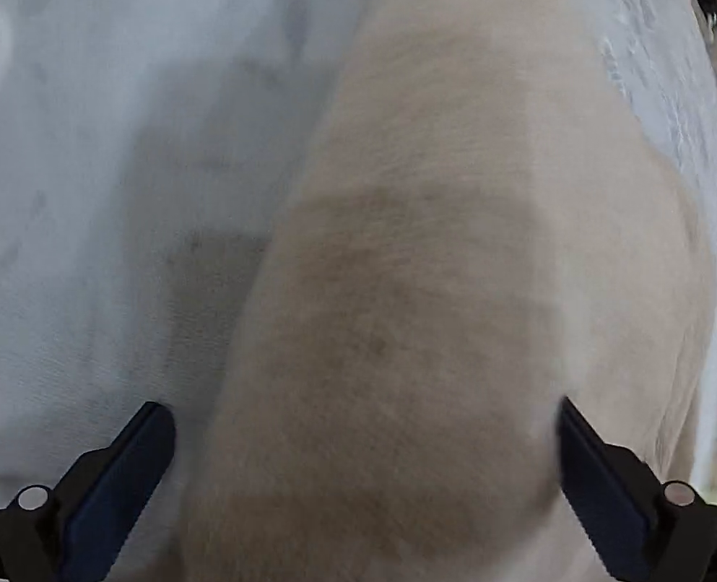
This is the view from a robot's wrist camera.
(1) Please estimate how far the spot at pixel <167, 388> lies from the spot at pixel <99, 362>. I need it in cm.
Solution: 1.9 centimeters.
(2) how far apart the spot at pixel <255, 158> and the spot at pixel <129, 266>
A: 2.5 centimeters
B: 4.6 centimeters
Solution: B
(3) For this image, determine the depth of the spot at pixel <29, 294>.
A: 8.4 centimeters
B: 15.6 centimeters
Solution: A
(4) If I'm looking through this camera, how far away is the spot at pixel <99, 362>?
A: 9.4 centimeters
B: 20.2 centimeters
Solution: A
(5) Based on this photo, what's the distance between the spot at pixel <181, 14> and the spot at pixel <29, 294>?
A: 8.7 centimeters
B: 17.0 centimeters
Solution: A
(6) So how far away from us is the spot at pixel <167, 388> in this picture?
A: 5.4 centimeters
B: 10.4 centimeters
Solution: B
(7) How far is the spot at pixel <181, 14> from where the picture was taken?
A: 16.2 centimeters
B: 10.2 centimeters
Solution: B
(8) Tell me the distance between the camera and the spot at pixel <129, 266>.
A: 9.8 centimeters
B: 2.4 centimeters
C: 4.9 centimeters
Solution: A
